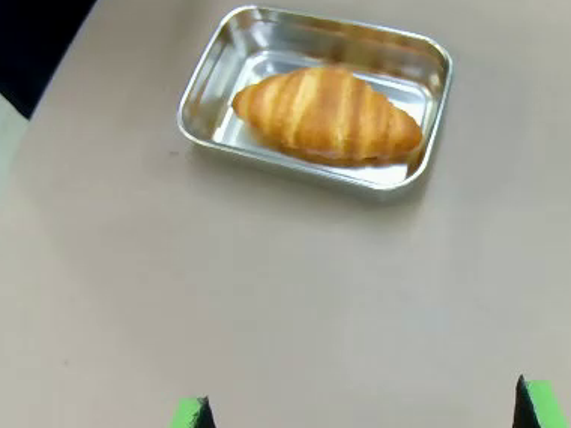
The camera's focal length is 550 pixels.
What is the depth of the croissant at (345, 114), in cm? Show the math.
Actual span ≈ 13.8 cm
Edges: (234, 108), (413, 119)
Span in the image = √((413 - 234)² + (119 - 108)²) = 179 px
Distance from the camera = focal length × actual span / span in the image = 550 × 13.8 / 179 = 42.4 cm
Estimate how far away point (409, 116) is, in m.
0.41
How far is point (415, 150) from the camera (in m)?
0.41
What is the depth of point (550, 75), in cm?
43.6
